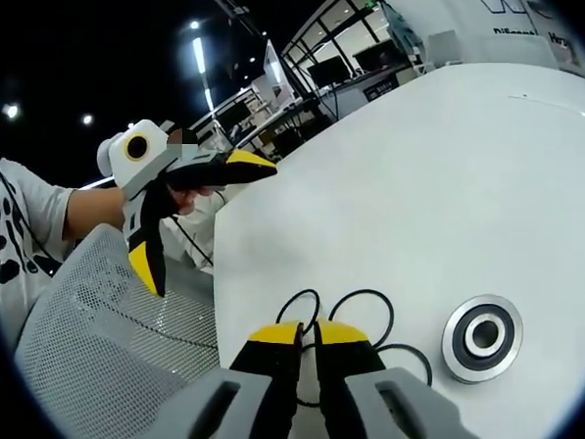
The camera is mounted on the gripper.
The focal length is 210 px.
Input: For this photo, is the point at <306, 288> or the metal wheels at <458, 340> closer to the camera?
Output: the metal wheels at <458, 340>
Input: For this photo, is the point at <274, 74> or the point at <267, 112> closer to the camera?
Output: the point at <274, 74>
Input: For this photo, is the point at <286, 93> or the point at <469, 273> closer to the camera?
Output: the point at <469, 273>
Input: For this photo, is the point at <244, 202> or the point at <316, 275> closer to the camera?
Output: the point at <316, 275>
